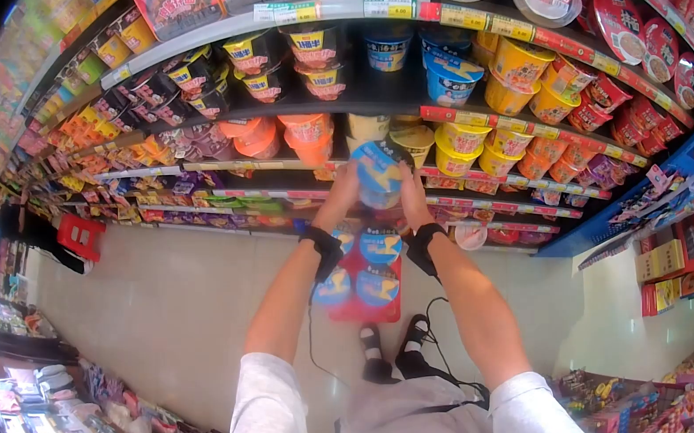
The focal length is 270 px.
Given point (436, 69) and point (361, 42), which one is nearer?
point (436, 69)

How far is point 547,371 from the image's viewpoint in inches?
47.23

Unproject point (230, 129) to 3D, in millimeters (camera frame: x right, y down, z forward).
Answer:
(-349, -262, 729)

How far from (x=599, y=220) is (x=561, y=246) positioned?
1.509 ft

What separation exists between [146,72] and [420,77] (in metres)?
0.734

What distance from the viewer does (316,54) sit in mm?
478

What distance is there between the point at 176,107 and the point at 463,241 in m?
1.379

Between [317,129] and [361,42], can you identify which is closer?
[361,42]

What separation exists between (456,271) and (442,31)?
0.635 meters

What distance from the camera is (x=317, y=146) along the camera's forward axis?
0.761 metres

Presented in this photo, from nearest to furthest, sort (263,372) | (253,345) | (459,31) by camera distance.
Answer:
(263,372), (253,345), (459,31)

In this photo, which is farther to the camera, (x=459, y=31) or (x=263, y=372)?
(x=459, y=31)

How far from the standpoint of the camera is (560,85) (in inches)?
16.27

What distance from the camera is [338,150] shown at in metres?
0.878

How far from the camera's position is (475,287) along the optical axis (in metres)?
0.301

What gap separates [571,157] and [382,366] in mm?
1239

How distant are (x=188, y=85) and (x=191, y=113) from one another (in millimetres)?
165

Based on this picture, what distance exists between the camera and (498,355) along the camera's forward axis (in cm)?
23.2

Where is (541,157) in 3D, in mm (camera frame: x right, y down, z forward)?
(594, -192, 662)

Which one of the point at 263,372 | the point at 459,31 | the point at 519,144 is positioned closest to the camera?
the point at 263,372

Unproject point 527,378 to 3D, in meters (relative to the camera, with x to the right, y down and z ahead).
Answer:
(0.179, 0.162, 0.190)

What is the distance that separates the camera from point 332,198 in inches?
18.02

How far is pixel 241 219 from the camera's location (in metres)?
1.512
